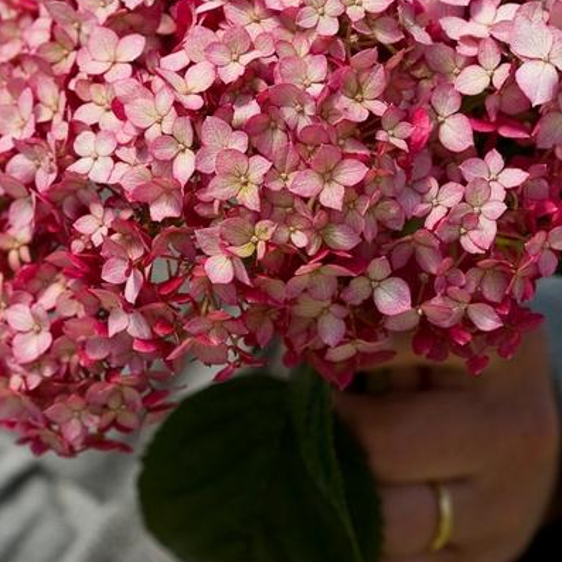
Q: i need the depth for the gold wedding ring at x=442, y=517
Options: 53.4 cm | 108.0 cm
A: 53.4 cm
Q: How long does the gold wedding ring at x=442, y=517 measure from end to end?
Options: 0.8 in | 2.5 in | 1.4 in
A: 0.8 in
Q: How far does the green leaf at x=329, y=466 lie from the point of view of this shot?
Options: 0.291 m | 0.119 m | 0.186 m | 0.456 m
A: 0.456 m
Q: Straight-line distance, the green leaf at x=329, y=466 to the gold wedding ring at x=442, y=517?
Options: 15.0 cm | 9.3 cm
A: 9.3 cm
